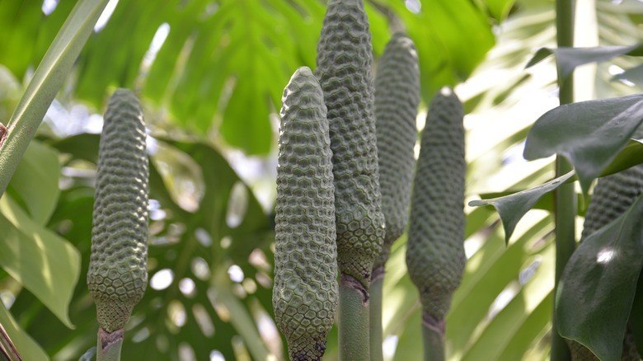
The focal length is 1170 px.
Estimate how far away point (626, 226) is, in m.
1.109
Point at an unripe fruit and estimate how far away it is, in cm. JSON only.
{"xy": [120, 214], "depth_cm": 109.2}
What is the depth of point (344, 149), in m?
1.021
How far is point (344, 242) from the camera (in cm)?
100.9
